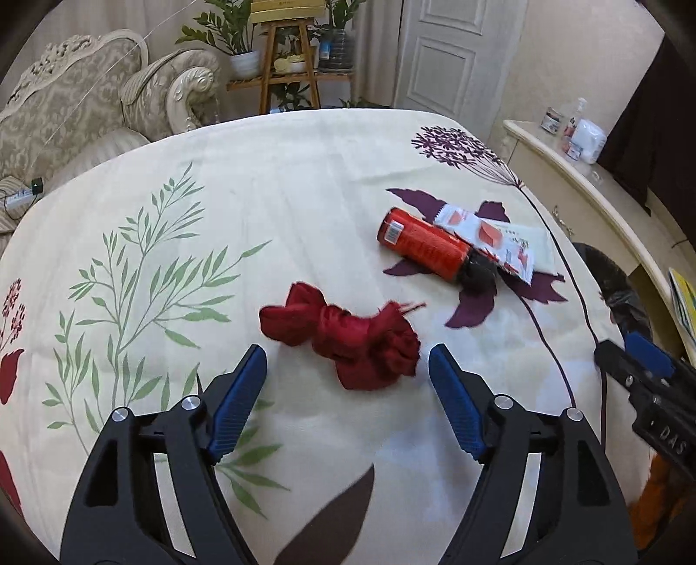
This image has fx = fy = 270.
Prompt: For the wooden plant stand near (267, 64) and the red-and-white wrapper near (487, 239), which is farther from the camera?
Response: the wooden plant stand

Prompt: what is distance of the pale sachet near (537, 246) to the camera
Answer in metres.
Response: about 0.154 m

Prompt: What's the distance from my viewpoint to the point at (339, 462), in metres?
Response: about 0.094 m

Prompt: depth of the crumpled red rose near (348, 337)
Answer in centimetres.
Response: about 9.9 cm

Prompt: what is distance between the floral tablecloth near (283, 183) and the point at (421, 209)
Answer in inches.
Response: about 4.2 in

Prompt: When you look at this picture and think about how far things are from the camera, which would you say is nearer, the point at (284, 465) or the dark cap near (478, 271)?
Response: the point at (284, 465)

